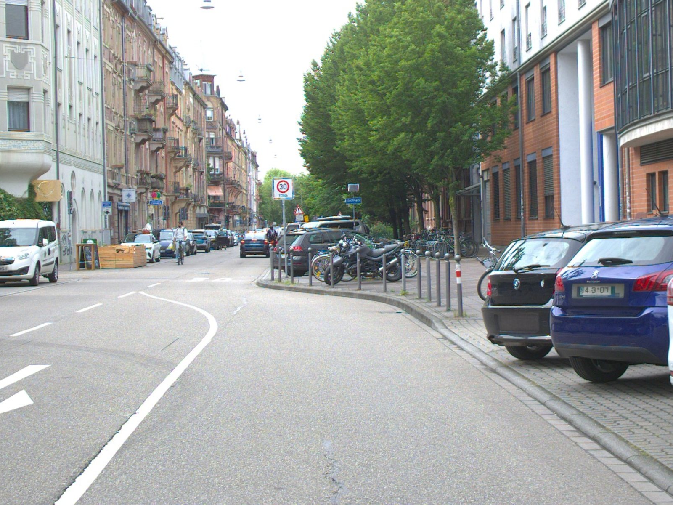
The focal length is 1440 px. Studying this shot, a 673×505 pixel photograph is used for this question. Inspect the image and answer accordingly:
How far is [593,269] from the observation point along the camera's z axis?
12242 mm

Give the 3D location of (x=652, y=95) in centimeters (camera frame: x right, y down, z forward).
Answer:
(723, -356, 3308)

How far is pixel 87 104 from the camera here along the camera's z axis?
70933 millimetres

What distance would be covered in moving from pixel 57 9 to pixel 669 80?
34.0 m

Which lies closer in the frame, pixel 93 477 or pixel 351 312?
pixel 93 477

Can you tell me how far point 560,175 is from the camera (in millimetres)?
52500

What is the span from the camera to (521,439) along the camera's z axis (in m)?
10.2

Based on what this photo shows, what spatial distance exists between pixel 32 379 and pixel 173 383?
1.56m

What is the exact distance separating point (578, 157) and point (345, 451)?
41613 millimetres

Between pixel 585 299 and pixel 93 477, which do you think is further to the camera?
pixel 585 299

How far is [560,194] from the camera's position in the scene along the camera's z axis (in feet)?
175

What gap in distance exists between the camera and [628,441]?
32.0ft

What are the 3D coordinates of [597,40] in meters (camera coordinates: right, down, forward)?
(8.41, -6.80, 46.56)

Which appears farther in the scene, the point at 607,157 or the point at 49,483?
the point at 607,157

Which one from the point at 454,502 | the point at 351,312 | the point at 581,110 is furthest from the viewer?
the point at 581,110

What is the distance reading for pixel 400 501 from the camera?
7940mm

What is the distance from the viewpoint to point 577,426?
10948 millimetres

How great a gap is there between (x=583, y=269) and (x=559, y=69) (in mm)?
41418

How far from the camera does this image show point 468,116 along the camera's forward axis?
2014 inches

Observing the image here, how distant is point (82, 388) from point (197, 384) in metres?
1.10

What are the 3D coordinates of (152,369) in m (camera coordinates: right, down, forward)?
(-1.95, 1.23, 15.27)

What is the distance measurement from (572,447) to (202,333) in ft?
38.3

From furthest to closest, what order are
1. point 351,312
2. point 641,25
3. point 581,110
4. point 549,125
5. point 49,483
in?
point 549,125 > point 581,110 > point 641,25 > point 351,312 > point 49,483
